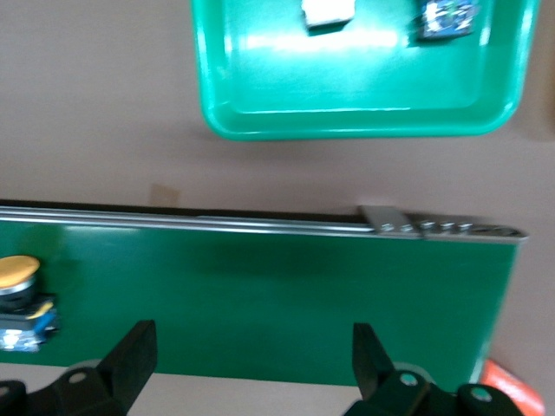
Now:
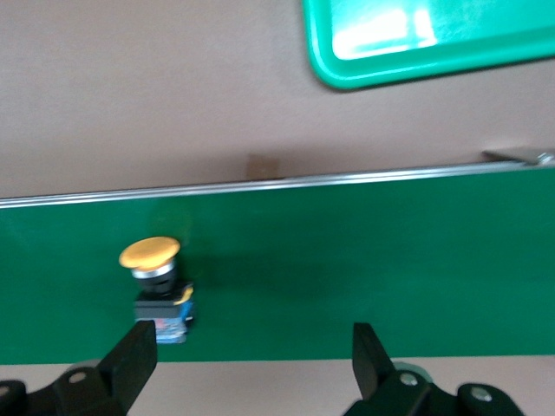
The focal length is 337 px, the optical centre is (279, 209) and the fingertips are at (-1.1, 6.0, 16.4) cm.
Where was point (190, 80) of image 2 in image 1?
[98, 111]
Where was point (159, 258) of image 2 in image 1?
[15, 278]
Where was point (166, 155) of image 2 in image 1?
[70, 173]
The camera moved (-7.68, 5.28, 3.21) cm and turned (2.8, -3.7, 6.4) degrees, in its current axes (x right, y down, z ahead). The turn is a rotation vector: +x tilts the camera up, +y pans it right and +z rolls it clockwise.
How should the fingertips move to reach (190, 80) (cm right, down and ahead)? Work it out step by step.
In image 1: (98, 111)
Lens distortion: small
With the camera's turn undone = (98, 111) rotated by (-2.8, 3.7, -6.4) degrees = (119, 150)
Shift in x = 119 - 190 = -71 px
Pixels from centre = 119 - 279 = -160 px
Depth = (focal length × move right - pixels from centre × move ahead) / shift = (337 × (-7.68) - (-160) × 3.21) / (-71) = (-2588.16 - (-513.6)) / (-71) = -2074.56 / (-71) = 29.2 cm
Right of the camera = (x - centre x) × depth / focal length = (190 - 279) × 29.2 / 337 = -7.7 cm
Down from the camera = (y - centre y) × depth / focal length = (80 - 209) × 29.2 / 337 = -11.2 cm
Offset = (right, down, depth) - fingertips = (-7.7, -11.2, 29.2) - (-1.1, 6.0, 16.4) = (-6.6, -17.2, 12.8) cm
Between the fingers? no
